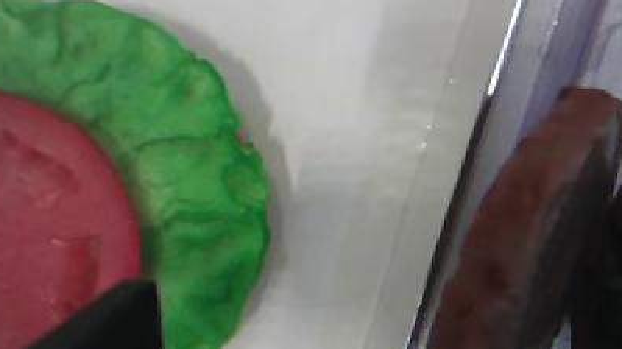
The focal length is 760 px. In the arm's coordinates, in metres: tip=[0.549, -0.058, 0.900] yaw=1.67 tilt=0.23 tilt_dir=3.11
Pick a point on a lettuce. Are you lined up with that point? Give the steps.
Lettuce: at (98, 64)
Spot straight below the gripper: (366, 208)
Gap right in the image ≈ -0.069 m
Gap up in the image ≈ 0.042 m
Image right, in the arm's axes = (cos(yaw), sin(yaw)) = (cos(1.67), sin(1.67)) = (-0.099, 0.995)
Image up, in the arm's axes = (-sin(yaw), cos(yaw)) = (-0.995, -0.099)
Move = gap right * image right + gap up * image up = -0.069 * (-0.099, 0.995) + 0.042 * (-0.995, -0.099) = (-0.035, -0.073) m
New position = tip + move = (0.549, -0.058) + (-0.035, -0.073) = (0.514, -0.131) m
Distance to move = sqrt((-0.035)^2 + (-0.073)^2) = 0.081 m
Lined up (within 0.02 m)? 0.081 >= 0.02, so no
